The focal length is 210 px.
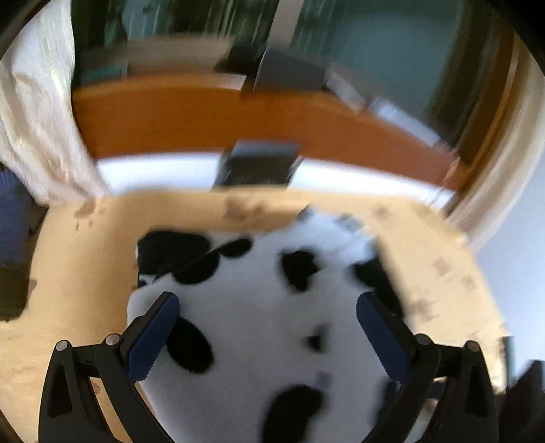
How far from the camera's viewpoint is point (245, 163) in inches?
11.06

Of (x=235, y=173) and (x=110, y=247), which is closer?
(x=110, y=247)

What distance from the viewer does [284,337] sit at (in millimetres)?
132

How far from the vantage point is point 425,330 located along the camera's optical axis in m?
0.223

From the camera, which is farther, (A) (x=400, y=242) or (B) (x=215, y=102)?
(A) (x=400, y=242)

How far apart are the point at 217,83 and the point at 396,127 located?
0.316 metres

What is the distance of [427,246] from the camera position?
388mm

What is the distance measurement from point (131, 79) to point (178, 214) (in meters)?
0.195

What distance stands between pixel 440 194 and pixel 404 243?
0.404m

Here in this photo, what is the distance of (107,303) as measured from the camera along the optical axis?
156mm

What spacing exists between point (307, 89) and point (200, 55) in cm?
17.7

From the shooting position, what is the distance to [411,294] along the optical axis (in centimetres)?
27.1

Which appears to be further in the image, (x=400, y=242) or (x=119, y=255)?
(x=400, y=242)

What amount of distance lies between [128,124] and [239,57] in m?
0.167

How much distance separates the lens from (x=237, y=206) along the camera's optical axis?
0.966ft

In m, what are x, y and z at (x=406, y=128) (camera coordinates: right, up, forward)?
(0.274, 0.194, 0.347)

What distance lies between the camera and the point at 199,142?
0.271m

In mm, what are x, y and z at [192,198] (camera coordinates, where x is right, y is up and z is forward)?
(-112, 32, 283)

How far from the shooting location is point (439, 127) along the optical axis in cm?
50.1

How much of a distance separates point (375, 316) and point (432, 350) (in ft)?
0.116

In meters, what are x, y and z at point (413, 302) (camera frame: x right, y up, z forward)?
(0.219, -0.121, 0.260)
